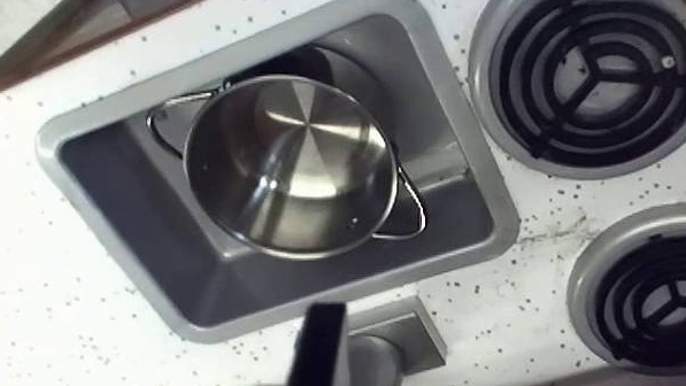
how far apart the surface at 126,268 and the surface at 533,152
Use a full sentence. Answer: The direct distance between the surface at 126,268 and the surface at 533,152 works out to 10.9 inches.
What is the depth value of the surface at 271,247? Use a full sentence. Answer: The surface at 271,247 has a depth from the camera of 21.1 inches.
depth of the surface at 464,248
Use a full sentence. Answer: Seen from the camera, the surface at 464,248 lies at a depth of 20.2 inches.
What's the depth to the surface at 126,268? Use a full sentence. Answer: The range from the camera to the surface at 126,268 is 22.5 inches.
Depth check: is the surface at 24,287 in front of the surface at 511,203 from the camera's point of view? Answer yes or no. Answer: No
